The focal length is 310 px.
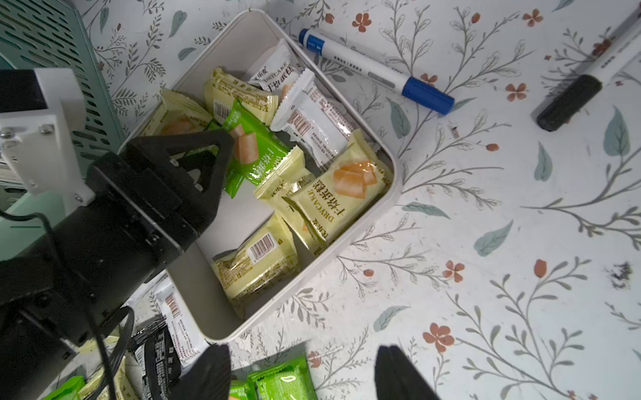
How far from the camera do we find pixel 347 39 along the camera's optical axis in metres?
0.28

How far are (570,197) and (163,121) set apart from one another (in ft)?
1.03

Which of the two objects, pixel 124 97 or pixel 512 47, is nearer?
pixel 512 47

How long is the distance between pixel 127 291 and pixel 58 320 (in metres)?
0.03

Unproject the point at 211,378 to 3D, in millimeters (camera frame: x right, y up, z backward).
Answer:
(-28, -42, -80)

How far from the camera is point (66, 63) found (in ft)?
1.05

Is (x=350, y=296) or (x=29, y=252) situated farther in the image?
(x=350, y=296)

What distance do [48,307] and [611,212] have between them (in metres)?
0.34

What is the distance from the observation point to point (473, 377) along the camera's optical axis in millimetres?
231

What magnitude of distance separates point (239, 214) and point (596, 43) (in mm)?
304

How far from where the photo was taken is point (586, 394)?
8.38 inches

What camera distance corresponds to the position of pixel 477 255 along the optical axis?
0.24m

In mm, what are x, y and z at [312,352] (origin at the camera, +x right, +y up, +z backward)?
(-8, -118, -264)

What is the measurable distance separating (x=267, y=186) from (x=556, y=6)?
0.26 m

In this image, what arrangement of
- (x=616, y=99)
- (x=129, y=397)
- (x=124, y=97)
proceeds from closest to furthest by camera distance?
(x=616, y=99) < (x=129, y=397) < (x=124, y=97)

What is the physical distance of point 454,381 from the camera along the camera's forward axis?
0.767ft

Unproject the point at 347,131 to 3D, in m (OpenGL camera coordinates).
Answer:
(0.021, 0.051, -0.243)

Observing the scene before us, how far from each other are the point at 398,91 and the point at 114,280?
0.23 metres

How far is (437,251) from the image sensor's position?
0.24m

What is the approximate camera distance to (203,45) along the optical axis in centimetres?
32.2

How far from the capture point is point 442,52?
0.25 meters

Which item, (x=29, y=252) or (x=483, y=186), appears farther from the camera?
(x=483, y=186)

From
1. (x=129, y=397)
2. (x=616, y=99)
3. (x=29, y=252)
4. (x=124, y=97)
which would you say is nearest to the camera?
(x=29, y=252)
